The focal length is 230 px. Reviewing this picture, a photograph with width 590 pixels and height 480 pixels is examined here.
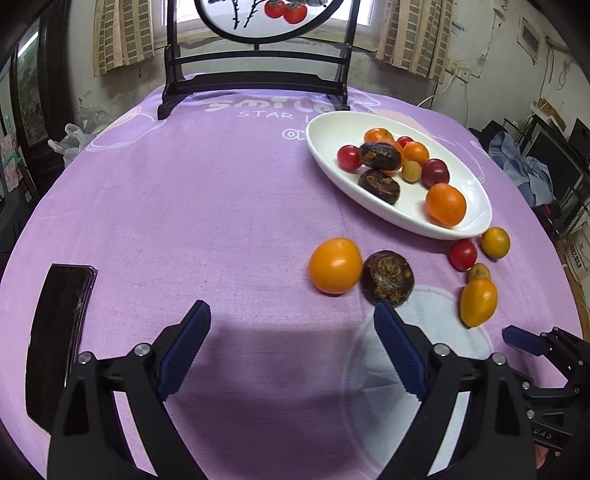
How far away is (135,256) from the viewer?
0.15 meters

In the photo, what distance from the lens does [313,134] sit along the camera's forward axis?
0.804ft

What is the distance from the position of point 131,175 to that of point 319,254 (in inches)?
9.19

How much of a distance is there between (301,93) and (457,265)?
0.43m

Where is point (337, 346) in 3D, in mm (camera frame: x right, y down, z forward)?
(30, 66, 133)

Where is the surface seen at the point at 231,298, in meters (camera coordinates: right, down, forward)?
(-0.040, 0.037, 0.146)

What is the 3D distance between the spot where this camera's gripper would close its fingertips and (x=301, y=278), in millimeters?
32

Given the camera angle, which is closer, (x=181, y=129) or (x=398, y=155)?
(x=398, y=155)

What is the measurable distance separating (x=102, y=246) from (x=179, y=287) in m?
0.10

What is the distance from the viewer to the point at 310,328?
0.458 feet

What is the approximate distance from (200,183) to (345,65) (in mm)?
354

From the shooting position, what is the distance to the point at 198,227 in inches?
7.00

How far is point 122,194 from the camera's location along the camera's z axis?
192mm

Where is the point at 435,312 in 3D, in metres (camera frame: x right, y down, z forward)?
(0.117, 0.056, 0.151)

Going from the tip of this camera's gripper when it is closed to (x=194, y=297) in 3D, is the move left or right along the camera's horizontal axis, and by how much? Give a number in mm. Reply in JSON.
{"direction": "left", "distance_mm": 67}

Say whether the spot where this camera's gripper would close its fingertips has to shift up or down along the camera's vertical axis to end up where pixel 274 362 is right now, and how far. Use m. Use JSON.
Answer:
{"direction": "down", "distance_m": 0.037}

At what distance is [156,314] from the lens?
0.13m

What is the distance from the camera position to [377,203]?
0.547 feet

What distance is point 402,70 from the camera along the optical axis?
75.4cm

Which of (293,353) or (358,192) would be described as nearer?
(293,353)

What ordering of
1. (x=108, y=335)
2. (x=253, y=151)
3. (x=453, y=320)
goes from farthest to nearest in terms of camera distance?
(x=253, y=151), (x=453, y=320), (x=108, y=335)

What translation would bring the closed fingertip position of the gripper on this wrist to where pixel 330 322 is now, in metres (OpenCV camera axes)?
(0.026, 0.018, 0.012)

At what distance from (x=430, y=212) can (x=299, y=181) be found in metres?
0.13

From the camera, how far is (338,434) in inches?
3.82

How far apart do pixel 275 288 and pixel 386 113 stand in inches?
16.89

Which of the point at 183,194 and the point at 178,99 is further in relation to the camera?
the point at 178,99

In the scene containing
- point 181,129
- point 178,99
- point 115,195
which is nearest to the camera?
point 115,195
